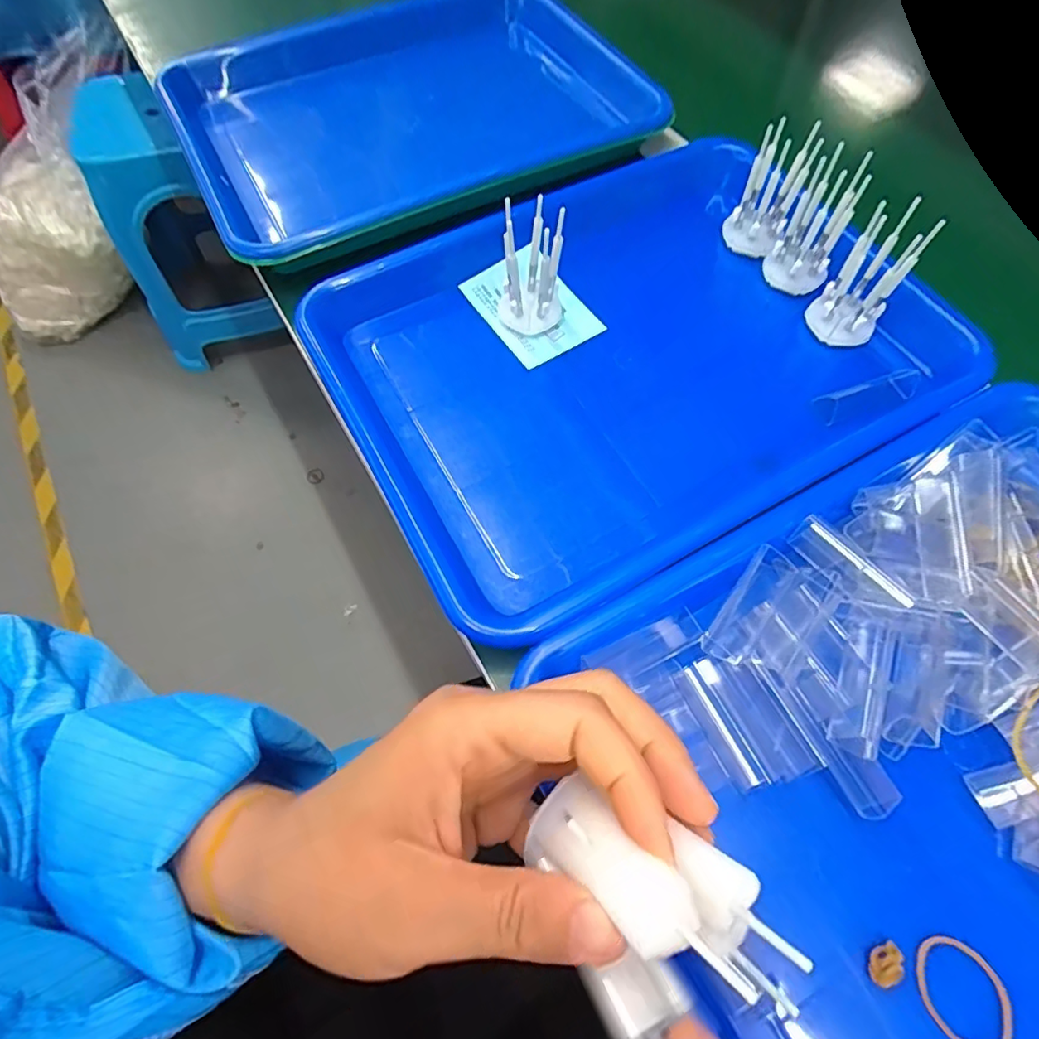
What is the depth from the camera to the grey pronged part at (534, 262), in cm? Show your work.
Edge pixels: (537, 195), (534, 336)
Real span across the view ≈ 8.1 cm
Span in the image = √((537 - 534)² + (336 - 195)²) = 141 px
Focal length ≈ 560 px
Depth = focal length × real span / span in the image = 560 × 8.1 / 141 = 32.2 cm
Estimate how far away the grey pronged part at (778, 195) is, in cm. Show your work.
Edge pixels: (817, 121), (753, 258)
Real span across the view ≈ 9.4 cm
Span in the image = √((817 - 753)² + (258 - 121)²) = 151 px
Depth = focal length × real span / span in the image = 560 × 9.4 / 151 = 34.9 cm
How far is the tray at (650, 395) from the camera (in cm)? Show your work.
Edge pixels: (433, 593), (947, 301)
Real span across the view ≈ 34.5 cm
Span in the image = √((947 - 433)² + (593 - 301)²) = 591 px
Depth = focal length × real span / span in the image = 560 × 34.5 / 591 = 32.7 cm
